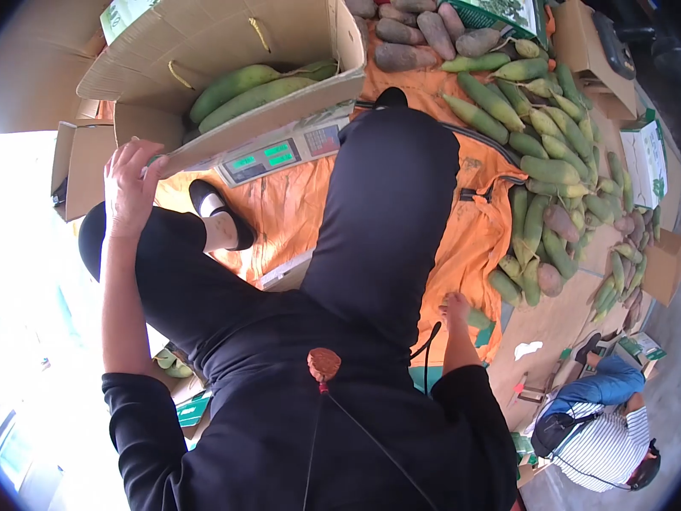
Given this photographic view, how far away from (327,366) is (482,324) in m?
0.665

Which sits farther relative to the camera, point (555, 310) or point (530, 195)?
point (555, 310)

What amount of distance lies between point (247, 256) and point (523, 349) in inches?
41.89

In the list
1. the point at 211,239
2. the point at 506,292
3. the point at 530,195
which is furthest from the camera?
the point at 506,292

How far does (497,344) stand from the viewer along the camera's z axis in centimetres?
76.2

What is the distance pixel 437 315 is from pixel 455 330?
25.0cm

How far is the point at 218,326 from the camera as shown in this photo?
0.356 m

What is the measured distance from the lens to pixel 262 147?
0.536 m

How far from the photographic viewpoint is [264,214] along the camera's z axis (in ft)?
2.145

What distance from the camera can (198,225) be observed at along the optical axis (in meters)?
0.467

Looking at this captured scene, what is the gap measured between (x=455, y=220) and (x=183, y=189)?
0.768m

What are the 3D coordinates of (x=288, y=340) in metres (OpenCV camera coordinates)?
(-0.062, 0.101, 0.295)

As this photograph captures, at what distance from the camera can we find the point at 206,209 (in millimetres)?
590

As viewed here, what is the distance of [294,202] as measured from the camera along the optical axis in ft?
2.086

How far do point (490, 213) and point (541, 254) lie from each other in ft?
0.651

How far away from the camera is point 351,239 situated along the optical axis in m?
0.255

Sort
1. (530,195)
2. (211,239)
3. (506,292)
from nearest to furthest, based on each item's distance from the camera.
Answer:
1. (211,239)
2. (530,195)
3. (506,292)

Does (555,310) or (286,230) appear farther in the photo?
(555,310)

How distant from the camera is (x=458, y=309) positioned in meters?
0.591

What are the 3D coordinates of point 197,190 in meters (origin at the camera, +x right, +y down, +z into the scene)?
(-0.375, -0.171, 0.598)

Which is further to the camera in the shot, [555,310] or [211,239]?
[555,310]

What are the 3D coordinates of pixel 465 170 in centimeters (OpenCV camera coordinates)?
(33.4, -22.6, 61.3)

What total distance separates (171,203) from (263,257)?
32.7 centimetres
